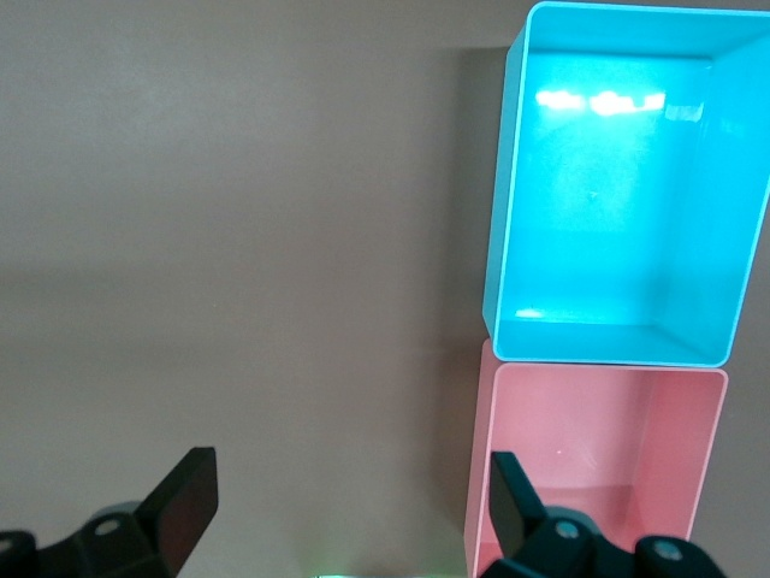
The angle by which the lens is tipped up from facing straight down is 14°.
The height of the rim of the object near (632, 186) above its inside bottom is 9.6 cm.
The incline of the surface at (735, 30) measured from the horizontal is 86°.
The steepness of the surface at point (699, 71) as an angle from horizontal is 0°.
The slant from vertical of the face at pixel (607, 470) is 90°.
